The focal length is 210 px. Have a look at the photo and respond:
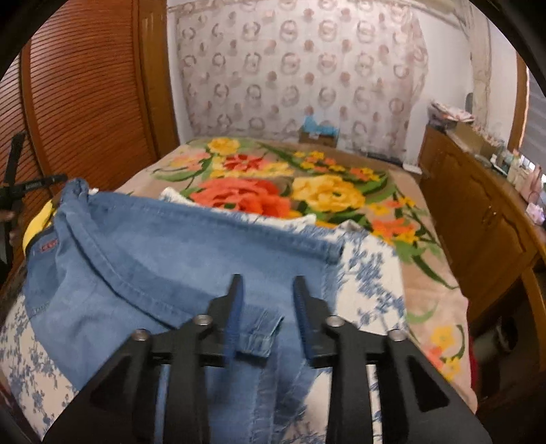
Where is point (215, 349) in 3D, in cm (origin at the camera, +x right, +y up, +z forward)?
(-1.8, -4.3, 6.4)

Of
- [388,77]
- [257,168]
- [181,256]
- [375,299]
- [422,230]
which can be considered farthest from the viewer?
[388,77]

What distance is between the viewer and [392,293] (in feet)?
0.659

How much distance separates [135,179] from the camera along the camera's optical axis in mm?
868

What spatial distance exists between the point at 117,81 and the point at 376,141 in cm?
197.3

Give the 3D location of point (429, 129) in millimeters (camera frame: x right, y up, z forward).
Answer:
(1446, 858, 1312)

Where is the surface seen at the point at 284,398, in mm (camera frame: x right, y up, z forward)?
(15, -141, 129)

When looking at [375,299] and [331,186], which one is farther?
[331,186]

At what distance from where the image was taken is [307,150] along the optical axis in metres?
1.163

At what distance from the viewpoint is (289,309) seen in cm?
19.6

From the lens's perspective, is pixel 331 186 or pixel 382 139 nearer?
pixel 331 186

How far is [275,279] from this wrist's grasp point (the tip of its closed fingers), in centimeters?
9.5

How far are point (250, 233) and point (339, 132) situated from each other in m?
1.763

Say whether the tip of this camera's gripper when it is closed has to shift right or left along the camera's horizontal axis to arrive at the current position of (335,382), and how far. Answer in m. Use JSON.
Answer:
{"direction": "right", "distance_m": 0.020}

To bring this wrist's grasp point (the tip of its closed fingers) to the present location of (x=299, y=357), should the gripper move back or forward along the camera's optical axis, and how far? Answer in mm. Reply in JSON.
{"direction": "forward", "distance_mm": 30}

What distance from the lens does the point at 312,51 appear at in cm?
126.4

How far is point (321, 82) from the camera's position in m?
1.437

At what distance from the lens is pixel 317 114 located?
1.634 m

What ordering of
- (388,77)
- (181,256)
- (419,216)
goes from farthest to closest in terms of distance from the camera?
(388,77) > (419,216) > (181,256)

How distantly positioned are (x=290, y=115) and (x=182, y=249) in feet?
5.939

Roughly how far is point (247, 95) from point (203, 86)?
0.473m

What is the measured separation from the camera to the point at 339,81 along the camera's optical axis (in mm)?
1386

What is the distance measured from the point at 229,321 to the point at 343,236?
223 mm

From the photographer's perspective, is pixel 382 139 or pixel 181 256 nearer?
pixel 181 256

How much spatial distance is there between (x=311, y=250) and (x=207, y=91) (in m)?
2.068

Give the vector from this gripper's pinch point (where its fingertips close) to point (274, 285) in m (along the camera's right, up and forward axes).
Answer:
(0.007, -0.026, 0.088)

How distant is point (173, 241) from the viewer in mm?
259
